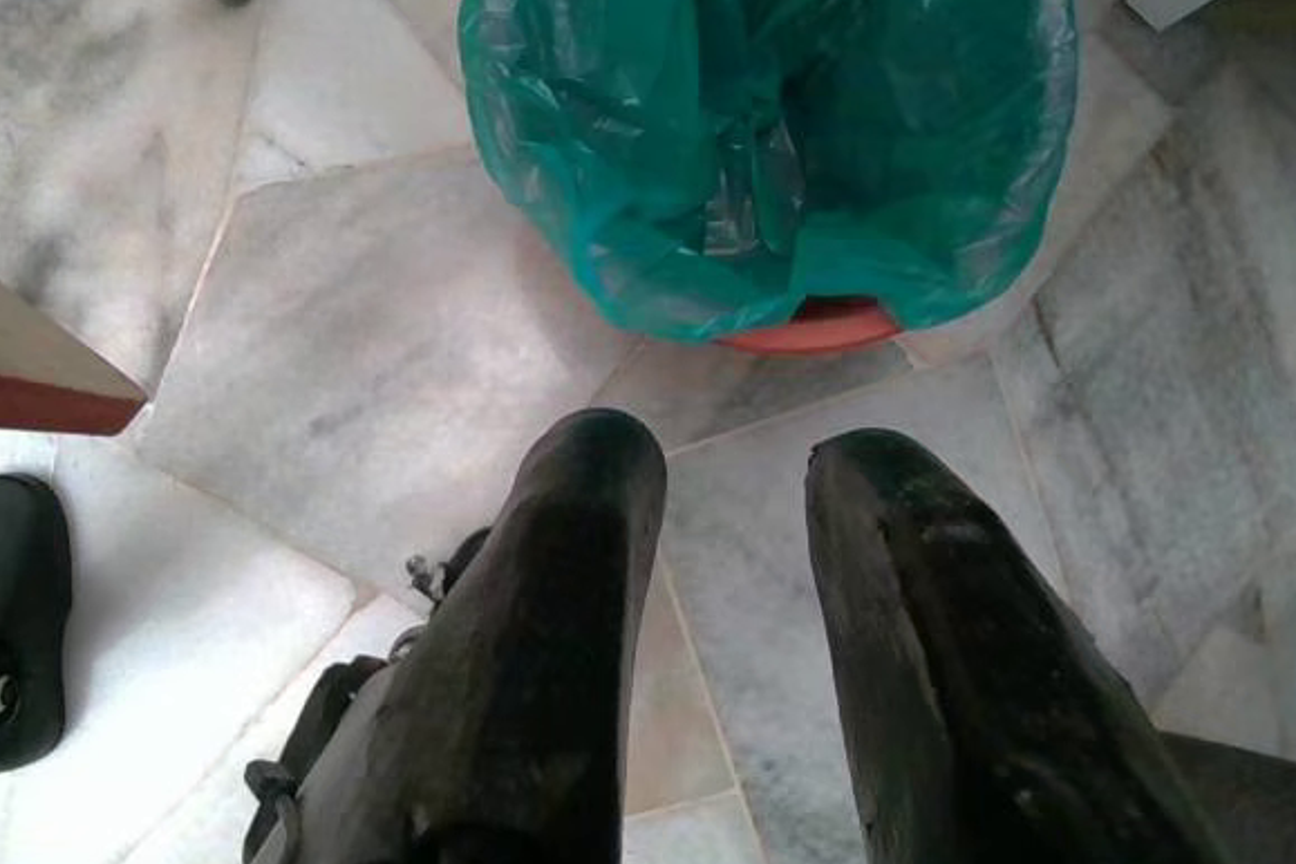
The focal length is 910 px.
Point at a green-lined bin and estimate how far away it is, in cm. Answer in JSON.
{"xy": [766, 97], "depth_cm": 59.8}
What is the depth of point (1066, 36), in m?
0.40
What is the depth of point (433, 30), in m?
0.64
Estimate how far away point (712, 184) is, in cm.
47.3
